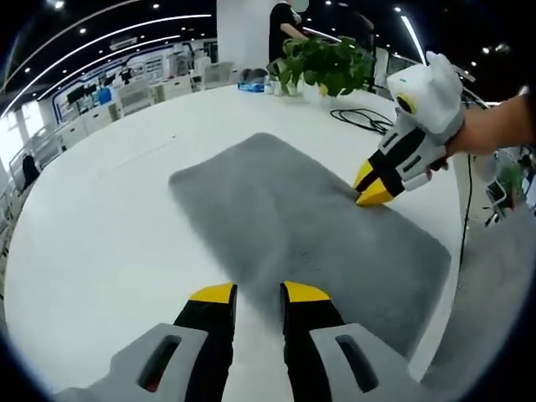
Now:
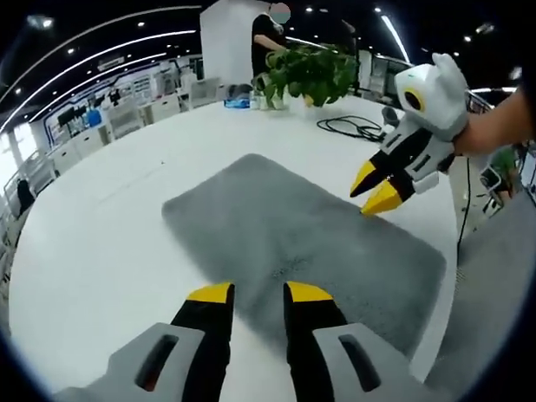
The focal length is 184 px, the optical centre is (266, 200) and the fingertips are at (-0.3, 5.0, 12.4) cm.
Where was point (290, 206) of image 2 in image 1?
[299, 187]
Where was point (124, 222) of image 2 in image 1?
[130, 192]
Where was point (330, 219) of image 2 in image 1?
[338, 204]
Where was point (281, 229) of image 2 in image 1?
[289, 209]
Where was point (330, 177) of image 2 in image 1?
[340, 163]
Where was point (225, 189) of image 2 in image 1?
[235, 165]
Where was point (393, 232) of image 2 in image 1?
[399, 221]
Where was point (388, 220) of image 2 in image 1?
[394, 209]
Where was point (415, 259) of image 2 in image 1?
[420, 250]
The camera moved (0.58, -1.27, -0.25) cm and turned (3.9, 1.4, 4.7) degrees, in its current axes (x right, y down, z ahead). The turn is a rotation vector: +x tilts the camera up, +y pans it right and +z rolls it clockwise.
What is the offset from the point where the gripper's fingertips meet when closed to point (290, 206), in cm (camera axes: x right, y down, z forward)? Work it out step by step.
In image 1: (299, 187)
Lens distortion: small
Corrected for the turn = (299, 187) rotated by (-3.9, -1.4, -4.7) degrees = (294, 197)
Shift in y = 197 − 206 = -9 px, too small to triangulate
Estimated depth ≈ 26.0 cm
Right of the camera = (x − centre x) × depth / focal length = (290 − 266) × 26.0 / 184 = 3.4 cm
Down from the camera = (y − centre y) × depth / focal length = (206 − 200) × 26.0 / 184 = 0.8 cm
Offset = (right, down, depth) − fingertips = (3.4, 0.8, 26.0) − (-0.3, 5.0, 12.4) = (3.7, -4.2, 13.6) cm
Between the fingers? no
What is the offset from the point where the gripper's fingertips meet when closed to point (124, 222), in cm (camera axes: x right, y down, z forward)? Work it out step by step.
In image 1: (130, 192)
Lens distortion: too large to triangulate
Estimated depth ≈ 23.7 cm
Right of the camera ≈ -23.6 cm
Down from the camera ≈ 3.6 cm
Offset = (right, down, depth) − fingertips = (-23.6, 3.6, 23.7) − (-0.3, 5.0, 12.4) = (-23.3, -1.4, 11.3) cm
Between the fingers? no
